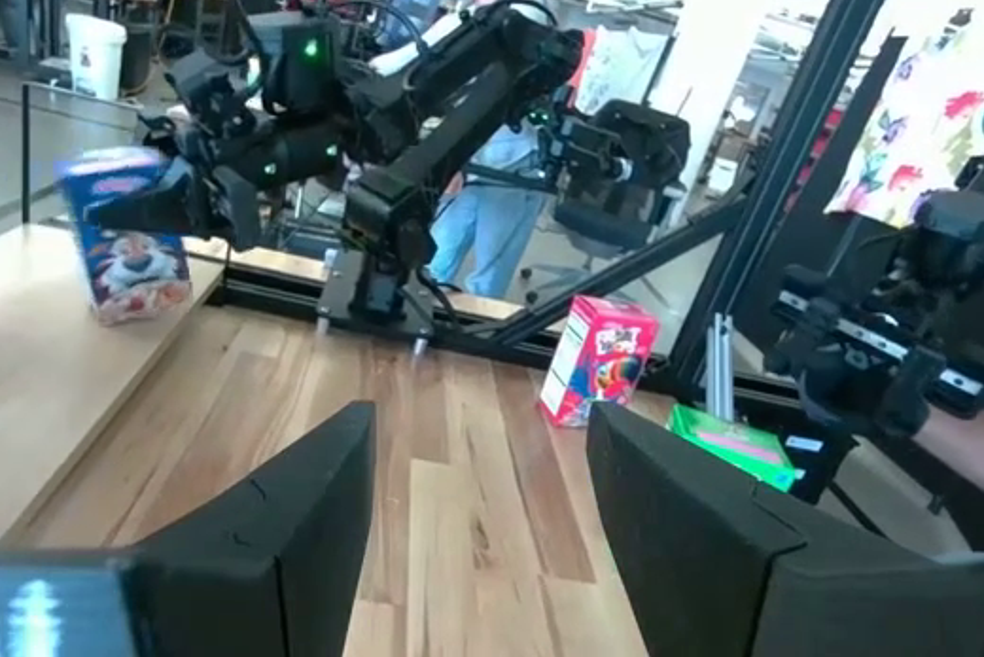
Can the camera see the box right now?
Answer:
Yes.
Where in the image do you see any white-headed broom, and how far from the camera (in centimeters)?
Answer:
Not in view.
